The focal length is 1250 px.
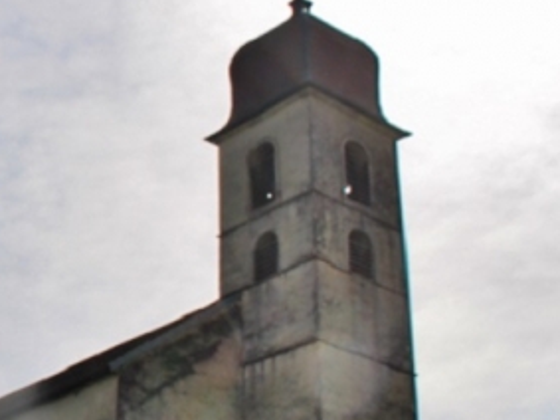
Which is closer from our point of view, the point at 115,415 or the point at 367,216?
the point at 115,415

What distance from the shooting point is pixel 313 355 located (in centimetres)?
3357

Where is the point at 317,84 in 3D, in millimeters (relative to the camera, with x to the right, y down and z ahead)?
(1062, -3652, 37301)

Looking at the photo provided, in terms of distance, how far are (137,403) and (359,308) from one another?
23.5 feet

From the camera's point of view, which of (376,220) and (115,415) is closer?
(115,415)

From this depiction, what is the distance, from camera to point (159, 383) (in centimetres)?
3298

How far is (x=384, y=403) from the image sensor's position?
35.1 meters

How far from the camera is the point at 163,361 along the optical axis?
33.3 meters

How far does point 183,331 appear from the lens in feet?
113

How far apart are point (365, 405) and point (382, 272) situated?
14.5 ft

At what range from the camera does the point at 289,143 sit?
122 feet

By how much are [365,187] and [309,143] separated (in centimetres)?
258

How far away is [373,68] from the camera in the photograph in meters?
40.0

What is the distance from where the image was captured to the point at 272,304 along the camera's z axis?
116 feet

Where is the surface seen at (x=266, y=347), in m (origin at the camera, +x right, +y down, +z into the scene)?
(-0.38, 3.84, 34.99)

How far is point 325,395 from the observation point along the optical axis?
33321mm

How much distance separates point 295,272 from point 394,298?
3.50 meters

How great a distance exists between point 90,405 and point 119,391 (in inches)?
53.3

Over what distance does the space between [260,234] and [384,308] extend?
417 cm

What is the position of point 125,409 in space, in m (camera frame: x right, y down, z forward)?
(-3.96, 5.13, 31.90)
